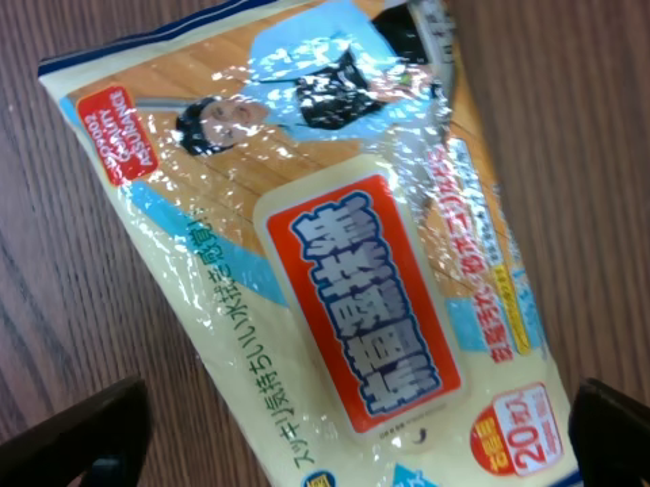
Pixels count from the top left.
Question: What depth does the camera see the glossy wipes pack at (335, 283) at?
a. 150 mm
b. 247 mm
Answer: a

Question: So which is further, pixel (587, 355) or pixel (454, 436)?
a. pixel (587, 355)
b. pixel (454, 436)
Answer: a

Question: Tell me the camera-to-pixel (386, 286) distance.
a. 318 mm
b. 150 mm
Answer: b

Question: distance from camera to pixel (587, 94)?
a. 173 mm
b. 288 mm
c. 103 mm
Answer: a

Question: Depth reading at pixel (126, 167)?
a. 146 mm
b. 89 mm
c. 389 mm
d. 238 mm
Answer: a

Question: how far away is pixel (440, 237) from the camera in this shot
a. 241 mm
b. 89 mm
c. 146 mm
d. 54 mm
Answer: c

